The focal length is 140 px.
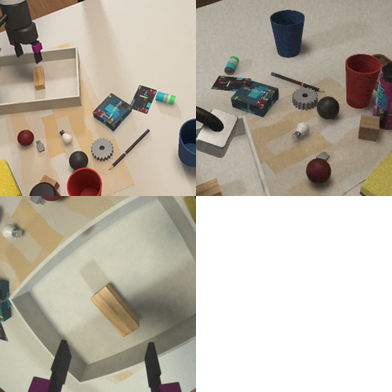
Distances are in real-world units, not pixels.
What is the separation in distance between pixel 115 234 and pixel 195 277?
0.422 feet

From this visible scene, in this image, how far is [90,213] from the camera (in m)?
0.18

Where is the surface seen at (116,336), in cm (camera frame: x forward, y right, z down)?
(22.2, 2.9, 7.0)

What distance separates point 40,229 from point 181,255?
217mm

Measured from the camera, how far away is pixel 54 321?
0.24m

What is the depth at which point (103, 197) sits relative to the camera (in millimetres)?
167

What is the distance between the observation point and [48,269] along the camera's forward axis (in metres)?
0.20

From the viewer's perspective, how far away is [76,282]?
209mm

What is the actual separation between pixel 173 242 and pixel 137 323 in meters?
0.12

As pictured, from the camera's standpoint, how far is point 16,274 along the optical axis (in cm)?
23.6

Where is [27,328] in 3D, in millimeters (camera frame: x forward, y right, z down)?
(272, -152, 73)

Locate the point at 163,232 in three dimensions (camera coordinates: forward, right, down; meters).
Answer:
(0.160, 0.085, -0.083)

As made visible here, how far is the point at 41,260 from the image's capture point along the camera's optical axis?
216 mm

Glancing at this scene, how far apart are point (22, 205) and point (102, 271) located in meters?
0.19

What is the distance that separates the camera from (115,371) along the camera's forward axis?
189mm

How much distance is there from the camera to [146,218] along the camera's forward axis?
161mm
